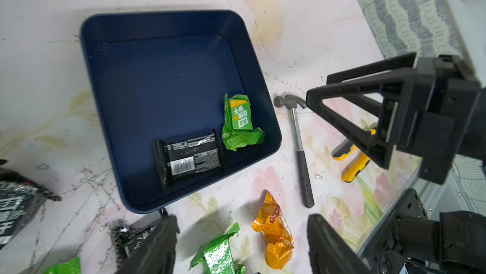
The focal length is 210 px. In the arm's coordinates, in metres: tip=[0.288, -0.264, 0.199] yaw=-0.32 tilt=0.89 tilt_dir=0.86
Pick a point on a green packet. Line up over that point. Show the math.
Green packet: pixel (238, 121)
Going straight down, the gripper lands at: (178, 202)
Offset right in the image ≈ 0.065 m
Offset up in the image ≈ 0.094 m
Image right, in the arm's axes = (cos(yaw), sin(yaw)) = (cos(-0.32), sin(-0.32)) = (0.949, -0.315)
Image up, in the arm's axes = (-sin(yaw), cos(yaw)) = (0.315, 0.949)
Move = offset right * image right + offset up * image up = 0.065 * (0.949, -0.315) + 0.094 * (0.315, 0.949) = (0.091, 0.069) m
New position = tip + move = (0.288, -0.264) + (0.091, 0.069) = (0.379, -0.195) m
Length of the move = sqrt(0.091^2 + 0.069^2) = 0.114 m
Lined up before the move (within 0.02 m)? 0.114 >= 0.02, so no
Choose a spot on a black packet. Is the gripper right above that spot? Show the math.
Black packet: pixel (191, 156)
Going straight down, the gripper lands at: (178, 202)
Offset right in the image ≈ 0.006 m
Offset up in the image ≈ 0.049 m
Image right, in the arm's axes = (cos(yaw), sin(yaw)) = (cos(-0.32), sin(-0.32)) = (0.949, -0.315)
Image up, in the arm's axes = (-sin(yaw), cos(yaw)) = (0.315, 0.949)
Move = offset right * image right + offset up * image up = 0.006 * (0.949, -0.315) + 0.049 * (0.315, 0.949) = (0.021, 0.045) m
New position = tip + move = (0.288, -0.264) + (0.021, 0.045) = (0.309, -0.219) m
Length of the move = sqrt(0.021^2 + 0.045^2) = 0.050 m
Lined up (within 0.02 m)? 0.050 >= 0.02, so no
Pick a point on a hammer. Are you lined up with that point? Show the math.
Hammer: pixel (305, 182)
Going straight down, the gripper lands at: (178, 202)
Offset right in the image ≈ 0.189 m
Offset up in the image ≈ 0.023 m
Image right, in the arm's axes = (cos(yaw), sin(yaw)) = (cos(-0.32), sin(-0.32)) = (0.949, -0.315)
Image up, in the arm's axes = (-sin(yaw), cos(yaw)) = (0.315, 0.949)
Move = offset right * image right + offset up * image up = 0.189 * (0.949, -0.315) + 0.023 * (0.315, 0.949) = (0.187, -0.038) m
New position = tip + move = (0.288, -0.264) + (0.187, -0.038) = (0.475, -0.302) m
Length of the move = sqrt(0.187^2 + (-0.038)^2) = 0.191 m
Lined up (within 0.02 m)? 0.191 >= 0.02, so no
